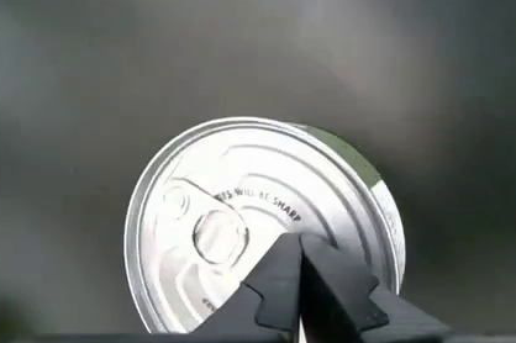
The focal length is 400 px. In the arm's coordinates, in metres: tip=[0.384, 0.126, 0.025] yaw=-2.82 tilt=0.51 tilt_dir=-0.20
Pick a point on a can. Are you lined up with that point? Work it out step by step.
Can: pixel (253, 179)
Spot straight below the gripper: (336, 225)
Gap right in the picture ≈ -0.016 m
Gap up in the picture ≈ 0.018 m
Picture right, in the arm's axes = (cos(yaw), sin(yaw)) = (cos(-2.82), sin(-2.82)) = (-0.949, -0.316)
Picture up, in the arm's axes = (-sin(yaw), cos(yaw)) = (0.316, -0.949)
Move = gap right × picture right + gap up × picture up = -0.016 × (-0.949, -0.316) + 0.018 × (0.316, -0.949) = (0.021, -0.012) m
Target = tip + move = (0.384, 0.126) + (0.021, -0.012) = (0.405, 0.114) m
Length of the move = √(0.021² + (-0.012)²) = 0.024 m
Lined up (within 0.02 m)? 0.024 ≥ 0.02, so no
